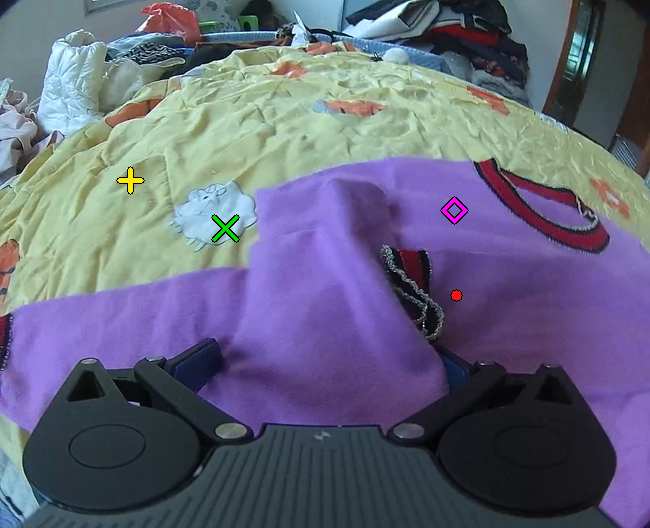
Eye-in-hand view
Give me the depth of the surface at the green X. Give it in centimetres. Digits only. 19.8
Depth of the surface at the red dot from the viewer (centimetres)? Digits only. 17.0
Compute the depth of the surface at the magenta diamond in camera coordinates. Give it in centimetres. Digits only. 21.3
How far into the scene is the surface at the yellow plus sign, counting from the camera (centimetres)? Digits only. 22.4
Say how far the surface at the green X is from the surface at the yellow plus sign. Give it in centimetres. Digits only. 12.1
